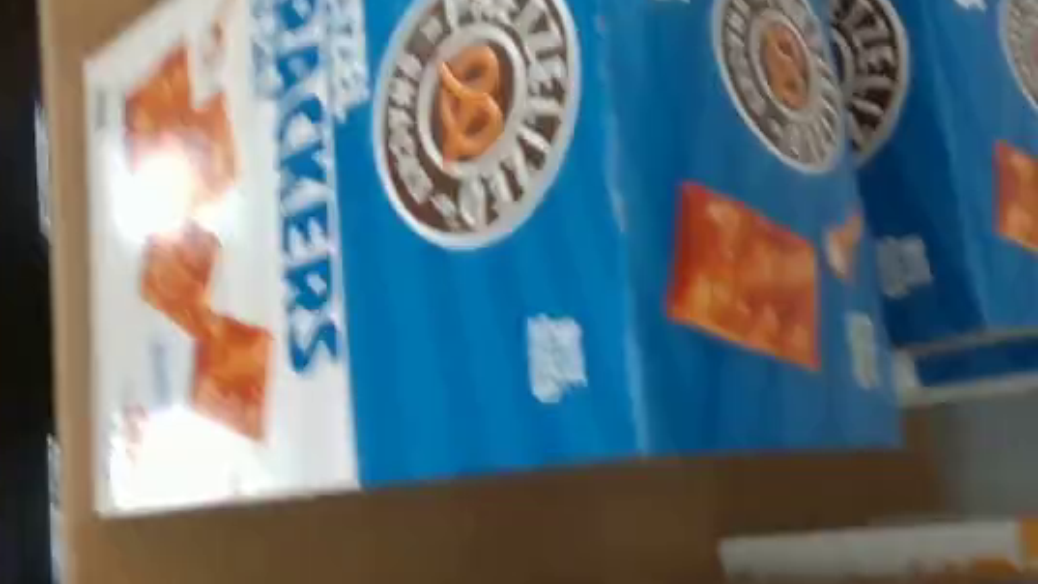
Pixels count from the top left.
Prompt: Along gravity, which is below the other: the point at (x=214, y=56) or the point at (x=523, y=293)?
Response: The point at (x=214, y=56).

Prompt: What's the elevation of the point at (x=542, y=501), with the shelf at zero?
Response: 0.0 cm.

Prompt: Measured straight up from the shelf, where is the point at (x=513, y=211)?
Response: 18.7 cm.

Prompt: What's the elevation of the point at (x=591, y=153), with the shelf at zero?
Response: 20.7 cm.

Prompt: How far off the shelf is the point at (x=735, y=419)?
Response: 21.6 cm.

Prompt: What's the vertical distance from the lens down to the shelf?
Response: 33.6 cm.

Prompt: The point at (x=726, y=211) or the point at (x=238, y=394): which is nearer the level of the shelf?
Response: The point at (x=238, y=394).

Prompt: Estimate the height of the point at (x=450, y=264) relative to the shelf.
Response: 16.9 cm.

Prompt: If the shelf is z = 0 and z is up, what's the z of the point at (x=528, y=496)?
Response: 0.0 cm.

